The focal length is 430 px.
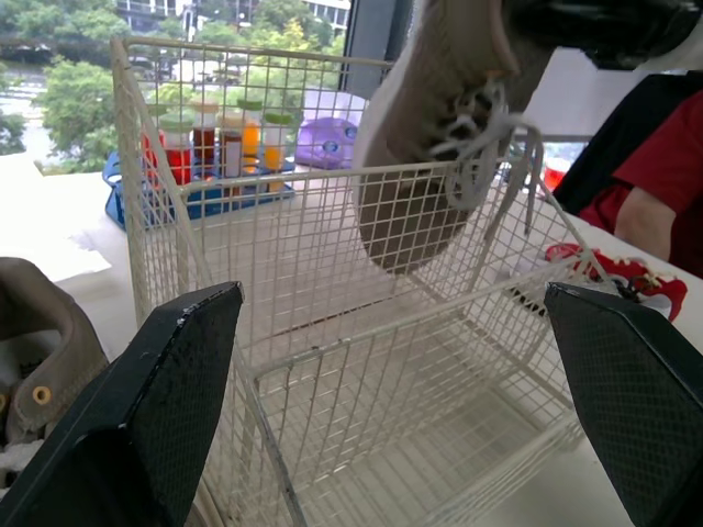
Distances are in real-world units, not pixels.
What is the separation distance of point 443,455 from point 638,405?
0.25m

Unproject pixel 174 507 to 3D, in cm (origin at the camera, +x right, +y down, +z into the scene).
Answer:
(-2.8, 3.7, 6.5)

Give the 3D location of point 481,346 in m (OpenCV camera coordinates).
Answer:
(0.113, 0.073, 0.384)

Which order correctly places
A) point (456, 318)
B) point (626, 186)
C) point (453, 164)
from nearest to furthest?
point (453, 164)
point (456, 318)
point (626, 186)

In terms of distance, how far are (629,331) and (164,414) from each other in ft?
0.25

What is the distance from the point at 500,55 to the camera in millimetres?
219

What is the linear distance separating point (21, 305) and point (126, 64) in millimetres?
130

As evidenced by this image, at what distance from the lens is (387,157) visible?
27.3cm

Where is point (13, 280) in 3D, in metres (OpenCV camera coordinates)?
(-0.168, 0.008, 0.211)

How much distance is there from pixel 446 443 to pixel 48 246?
0.38m

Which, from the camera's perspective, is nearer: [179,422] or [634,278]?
[179,422]

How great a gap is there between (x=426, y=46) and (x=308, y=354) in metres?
0.18

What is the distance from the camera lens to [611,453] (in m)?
0.07

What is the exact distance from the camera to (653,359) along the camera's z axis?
66 millimetres

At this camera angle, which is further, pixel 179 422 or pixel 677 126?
pixel 677 126

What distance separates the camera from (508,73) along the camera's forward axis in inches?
8.92

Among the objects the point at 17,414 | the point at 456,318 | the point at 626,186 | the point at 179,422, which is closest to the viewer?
the point at 179,422

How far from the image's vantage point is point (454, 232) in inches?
12.21

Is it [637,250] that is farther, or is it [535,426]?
[637,250]

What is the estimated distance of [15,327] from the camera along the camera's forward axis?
216 millimetres

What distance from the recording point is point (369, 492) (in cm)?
26.0

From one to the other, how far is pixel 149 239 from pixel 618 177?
3.063ft

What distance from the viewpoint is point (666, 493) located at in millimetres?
62
